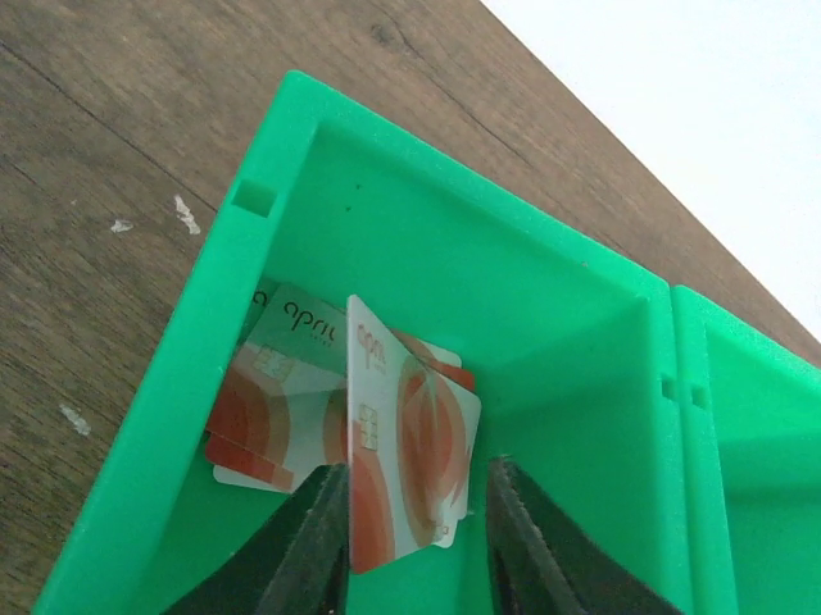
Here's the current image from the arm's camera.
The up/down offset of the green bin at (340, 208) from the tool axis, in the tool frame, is 41 millimetres up.
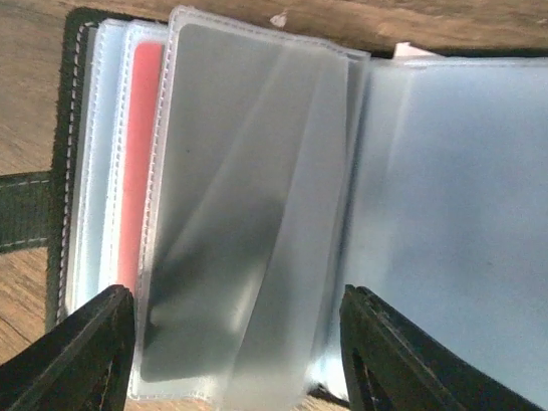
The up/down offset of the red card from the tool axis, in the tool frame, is 57 millimetres up.
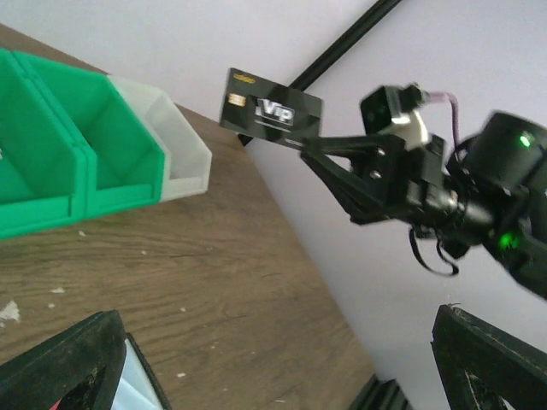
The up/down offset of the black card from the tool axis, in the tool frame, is 30 millimetres up.
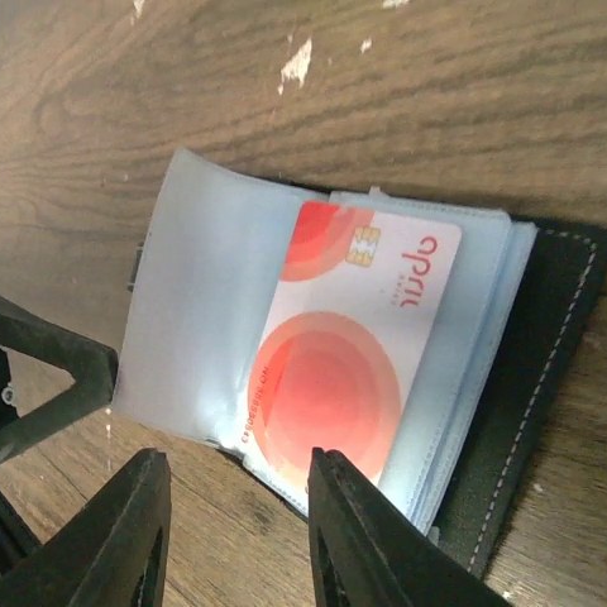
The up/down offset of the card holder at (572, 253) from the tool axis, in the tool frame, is 34 millimetres up.
